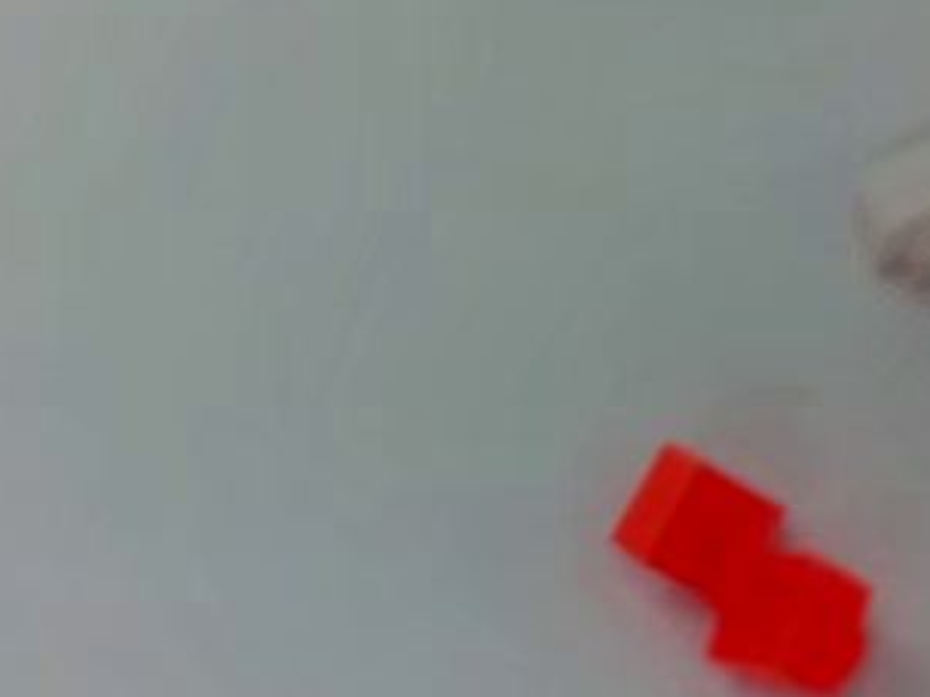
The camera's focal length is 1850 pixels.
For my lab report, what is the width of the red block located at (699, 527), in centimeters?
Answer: 1.9 centimetres
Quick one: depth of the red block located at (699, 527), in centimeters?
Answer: 23.9 centimetres
